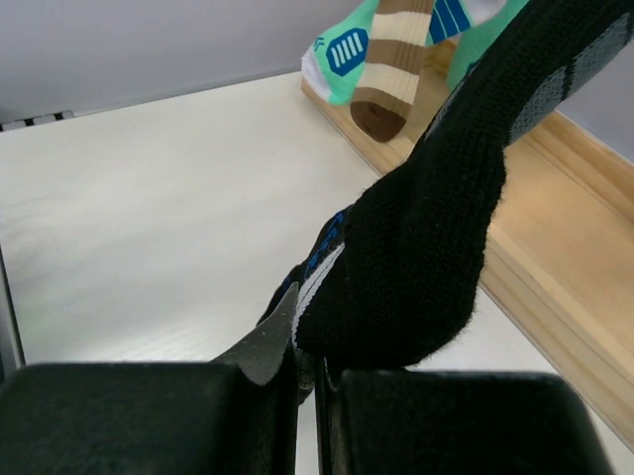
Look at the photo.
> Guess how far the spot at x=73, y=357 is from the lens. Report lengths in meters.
0.270 meters or so.
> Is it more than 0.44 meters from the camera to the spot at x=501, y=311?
No
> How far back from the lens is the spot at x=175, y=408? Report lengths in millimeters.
Somewhere near 32 millimeters.
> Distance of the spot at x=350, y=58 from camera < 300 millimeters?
No
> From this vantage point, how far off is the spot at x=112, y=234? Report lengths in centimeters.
The depth is 33.6 centimeters.
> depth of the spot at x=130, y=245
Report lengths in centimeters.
Close to 33.2 centimeters.
